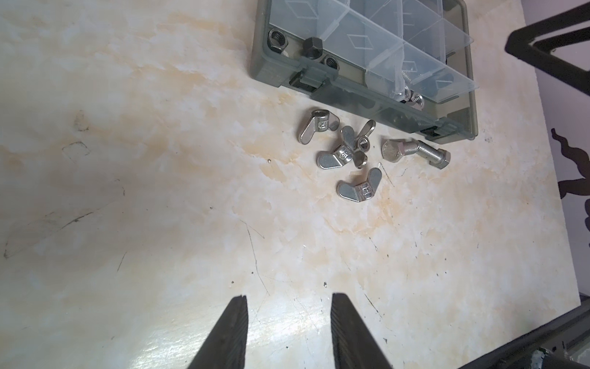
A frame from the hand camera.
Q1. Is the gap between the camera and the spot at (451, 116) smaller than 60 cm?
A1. Yep

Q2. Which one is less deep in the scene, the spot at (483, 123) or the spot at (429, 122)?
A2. The spot at (429, 122)

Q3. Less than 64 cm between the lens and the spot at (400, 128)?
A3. Yep

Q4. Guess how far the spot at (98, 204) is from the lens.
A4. Roughly 16.3 cm

